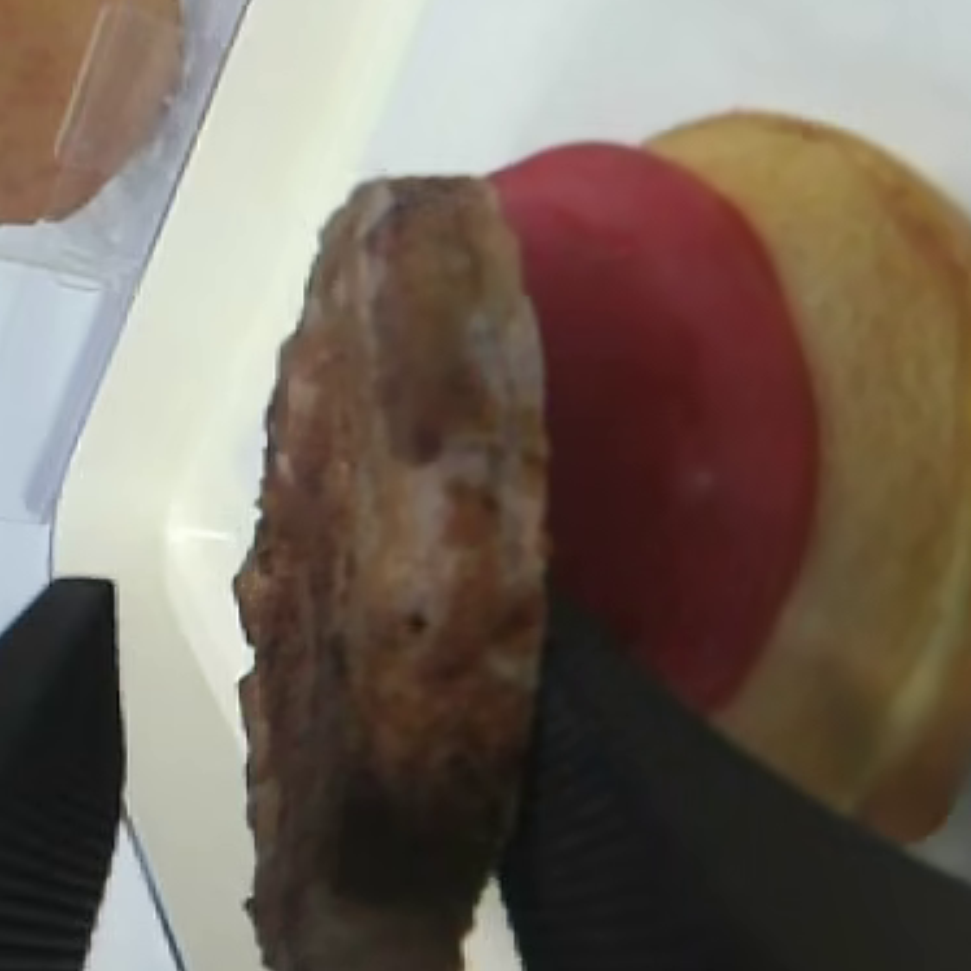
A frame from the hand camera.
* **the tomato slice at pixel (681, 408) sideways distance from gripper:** 4.2 centimeters to the right
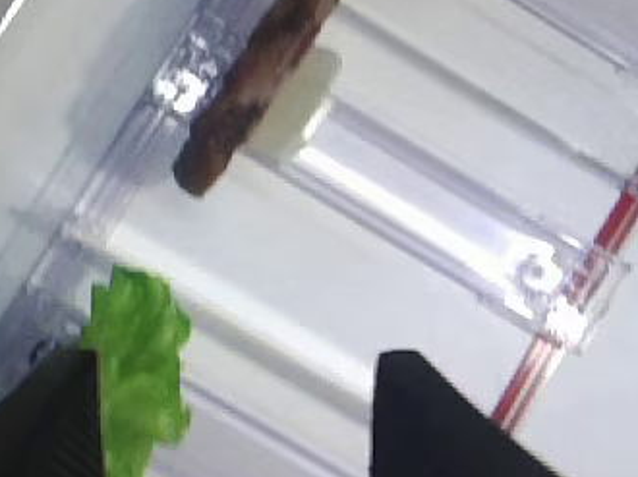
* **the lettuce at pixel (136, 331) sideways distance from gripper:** 2.9 centimeters to the left
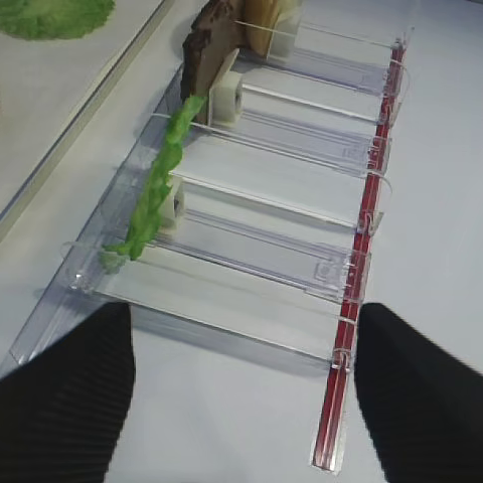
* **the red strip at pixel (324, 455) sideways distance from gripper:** 4.2 centimeters to the right
